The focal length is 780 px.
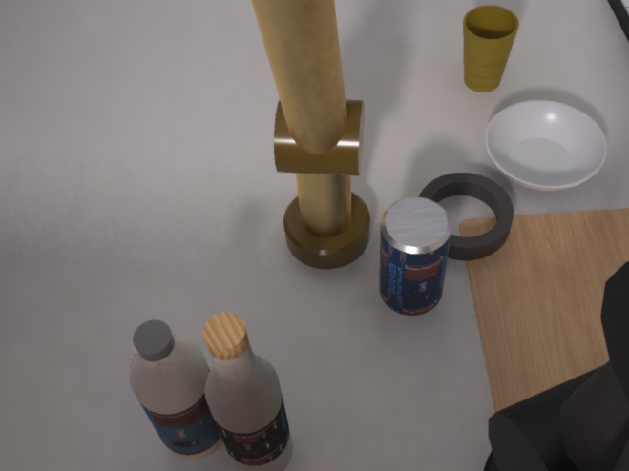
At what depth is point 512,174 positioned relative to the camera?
0.905m

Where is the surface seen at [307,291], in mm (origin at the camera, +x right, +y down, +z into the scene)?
(-7, 60, 837)

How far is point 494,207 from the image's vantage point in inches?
34.41

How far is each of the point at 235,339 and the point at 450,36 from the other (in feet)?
2.179

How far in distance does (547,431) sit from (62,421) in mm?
469

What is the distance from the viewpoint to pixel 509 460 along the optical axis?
58.9 centimetres

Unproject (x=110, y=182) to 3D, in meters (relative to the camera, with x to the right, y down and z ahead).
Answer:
(-0.247, -0.064, 0.944)

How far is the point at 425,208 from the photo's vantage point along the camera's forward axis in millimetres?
740

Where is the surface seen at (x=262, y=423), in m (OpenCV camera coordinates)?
(-0.041, 0.150, 0.623)

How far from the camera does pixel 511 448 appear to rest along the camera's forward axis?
57.6cm

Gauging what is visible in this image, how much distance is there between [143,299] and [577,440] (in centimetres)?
49.4

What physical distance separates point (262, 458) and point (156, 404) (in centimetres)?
10.9

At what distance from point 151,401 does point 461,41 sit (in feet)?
2.187

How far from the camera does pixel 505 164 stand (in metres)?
0.914

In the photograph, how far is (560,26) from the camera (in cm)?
106.1

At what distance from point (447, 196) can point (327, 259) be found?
0.167m

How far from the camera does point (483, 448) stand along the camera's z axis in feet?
2.382

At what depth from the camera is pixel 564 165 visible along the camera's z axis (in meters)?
0.913
